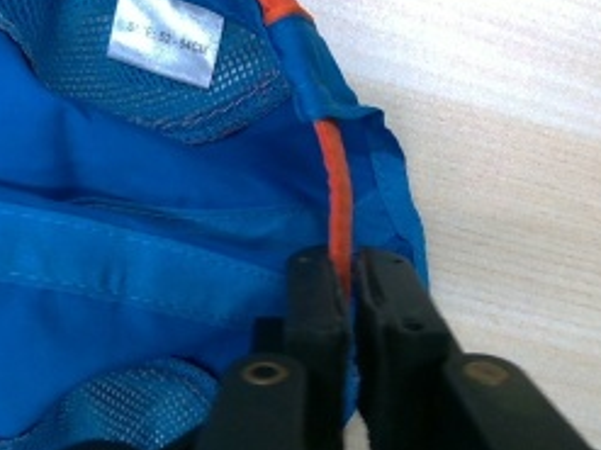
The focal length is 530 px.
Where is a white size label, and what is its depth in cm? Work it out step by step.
Location: (164, 32)
Edges: (113, 18), (217, 52)
Apparent size = √((217 - 113)² + (52 - 18)²) = 109 px
Physical size ≈ 2.2 cm
Depth = focal length × physical size / apparent size = 530 × 2.2 / 109 = 10.7 cm
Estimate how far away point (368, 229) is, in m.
0.119
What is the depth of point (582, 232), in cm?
13.9
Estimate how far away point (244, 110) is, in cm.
11.6
